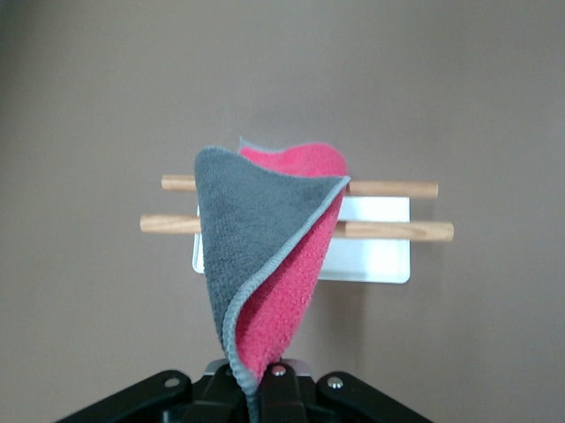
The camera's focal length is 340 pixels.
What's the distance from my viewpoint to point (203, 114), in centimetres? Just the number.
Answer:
41.7
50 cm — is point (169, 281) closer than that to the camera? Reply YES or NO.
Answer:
YES.
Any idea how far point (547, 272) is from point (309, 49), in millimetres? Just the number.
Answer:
365
